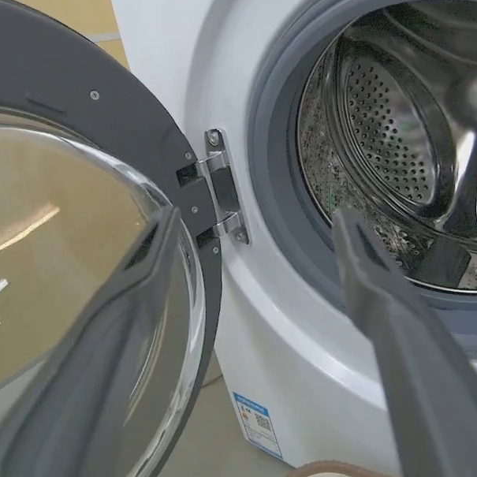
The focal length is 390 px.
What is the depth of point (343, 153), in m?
0.707
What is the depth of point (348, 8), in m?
0.282
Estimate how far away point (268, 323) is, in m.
0.471
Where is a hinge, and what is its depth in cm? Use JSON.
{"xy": [214, 165], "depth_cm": 42.3}
